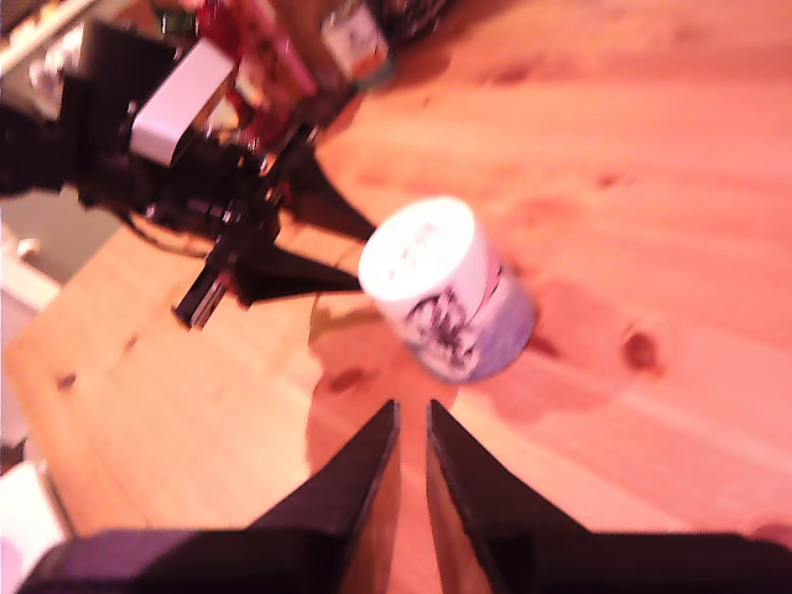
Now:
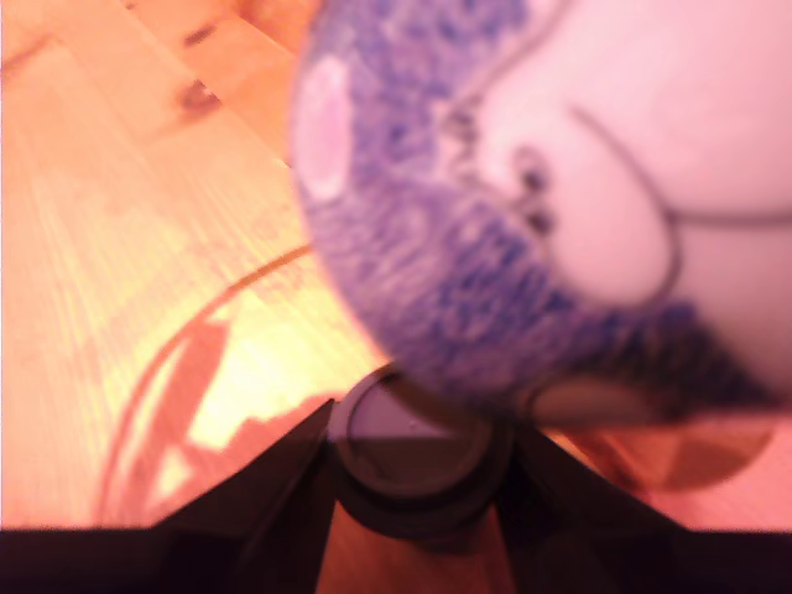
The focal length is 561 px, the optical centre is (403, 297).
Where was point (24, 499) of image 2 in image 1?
[311, 377]
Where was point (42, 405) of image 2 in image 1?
[300, 351]
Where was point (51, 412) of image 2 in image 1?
[305, 351]
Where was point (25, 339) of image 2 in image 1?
[279, 337]
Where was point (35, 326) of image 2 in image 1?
[280, 331]
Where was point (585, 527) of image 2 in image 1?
on the gripper
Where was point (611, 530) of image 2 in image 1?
on the gripper
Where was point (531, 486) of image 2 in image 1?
on the gripper
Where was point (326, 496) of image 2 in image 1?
on the gripper
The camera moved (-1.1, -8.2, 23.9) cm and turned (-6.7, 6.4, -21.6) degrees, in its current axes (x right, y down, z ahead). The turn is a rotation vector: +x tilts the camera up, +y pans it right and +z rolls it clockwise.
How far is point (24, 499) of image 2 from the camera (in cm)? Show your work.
In image 1: (311, 377)
Lens distortion: small
Corrected for the turn = (311, 377) rotated by (6.7, -6.4, 21.6) degrees = (236, 262)
Shift in y = 262 - 499 = -237 px
Pixels from centre = 262 - 297 = -35 px
Depth = (focal length × move down - pixels from centre × move ahead) / shift = (561 × (-8.2) - (-35) × 23.9) / (-237) = (-4600.2 - (-836.5)) / (-237) = -3763.7 / (-237) = 15.9 cm
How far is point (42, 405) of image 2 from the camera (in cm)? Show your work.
In image 1: (300, 351)
Lens distortion: small
Corrected for the turn = (300, 351) rotated by (6.7, -6.4, 21.6) degrees = (234, 233)
Shift in x = 234 - 42 = 192 px
Pixels from centre = 234 - 403 = -169 px
Depth = (focal length × move right - pixels from centre × move ahead) / shift = (561 × (-1.1) - (-169) × 23.9) / 192 = (-617.1 - (-4039.1)) / 192 = 3422 / 192 = 17.8 cm
